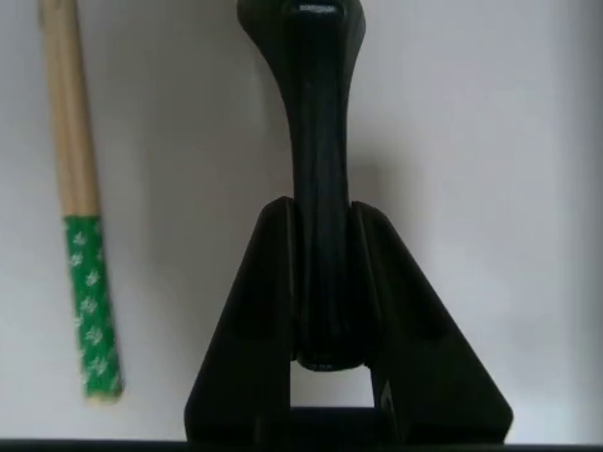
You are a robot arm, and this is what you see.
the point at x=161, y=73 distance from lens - 16 cm.
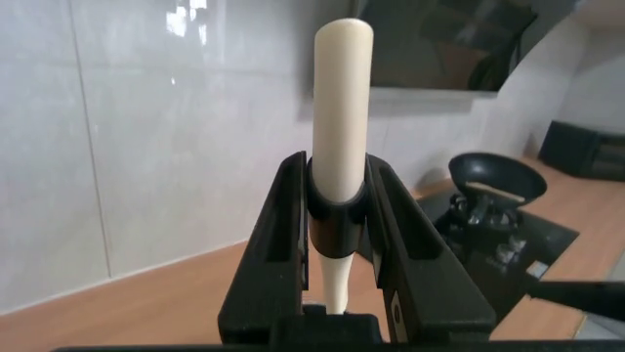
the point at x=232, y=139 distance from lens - 69 cm.
